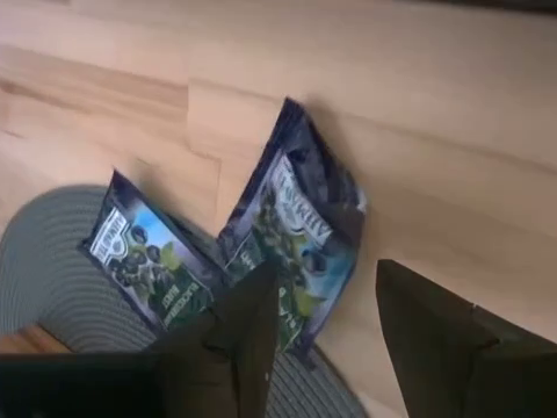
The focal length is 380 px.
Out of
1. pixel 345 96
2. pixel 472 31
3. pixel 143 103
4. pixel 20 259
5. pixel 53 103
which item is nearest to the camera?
pixel 472 31

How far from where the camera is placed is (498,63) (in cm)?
9.2

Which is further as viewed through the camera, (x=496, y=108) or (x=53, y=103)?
(x=53, y=103)

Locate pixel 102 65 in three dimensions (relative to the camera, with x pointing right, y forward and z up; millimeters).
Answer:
(-80, 175, 65)

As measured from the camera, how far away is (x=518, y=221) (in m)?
0.098

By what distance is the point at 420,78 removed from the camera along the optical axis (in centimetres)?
10.3

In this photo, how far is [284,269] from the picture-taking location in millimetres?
124

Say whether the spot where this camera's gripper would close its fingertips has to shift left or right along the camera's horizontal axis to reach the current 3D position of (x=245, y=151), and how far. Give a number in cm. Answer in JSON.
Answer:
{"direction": "left", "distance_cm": 2.8}

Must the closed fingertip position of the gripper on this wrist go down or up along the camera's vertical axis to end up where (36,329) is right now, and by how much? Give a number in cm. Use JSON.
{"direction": "down", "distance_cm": 6.6}

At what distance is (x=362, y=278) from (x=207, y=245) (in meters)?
0.070

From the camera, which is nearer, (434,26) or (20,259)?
(434,26)

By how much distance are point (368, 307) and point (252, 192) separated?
0.193 feet

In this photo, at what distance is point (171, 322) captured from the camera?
0.185 m

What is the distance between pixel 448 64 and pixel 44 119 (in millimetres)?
208

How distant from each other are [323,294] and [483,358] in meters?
0.059

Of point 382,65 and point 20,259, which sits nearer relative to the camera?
point 382,65

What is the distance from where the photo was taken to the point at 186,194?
165 millimetres

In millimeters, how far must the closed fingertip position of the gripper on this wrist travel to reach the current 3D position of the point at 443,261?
35

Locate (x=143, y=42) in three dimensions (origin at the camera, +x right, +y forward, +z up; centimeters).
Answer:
(-5.6, 15.7, 6.9)

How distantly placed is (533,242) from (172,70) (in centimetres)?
14.0

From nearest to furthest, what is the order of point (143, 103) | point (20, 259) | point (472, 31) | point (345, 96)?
point (472, 31) < point (345, 96) < point (143, 103) < point (20, 259)

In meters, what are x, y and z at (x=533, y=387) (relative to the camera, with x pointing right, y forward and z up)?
(0.033, 0.046, -0.023)

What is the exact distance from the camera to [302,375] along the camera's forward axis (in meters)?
0.152

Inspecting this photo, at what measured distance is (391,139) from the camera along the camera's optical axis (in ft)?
0.366

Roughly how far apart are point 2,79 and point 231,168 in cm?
17.3

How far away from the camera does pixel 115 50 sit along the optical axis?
0.167m

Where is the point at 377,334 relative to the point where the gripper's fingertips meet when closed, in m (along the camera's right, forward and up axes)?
(0.019, 0.022, -0.025)
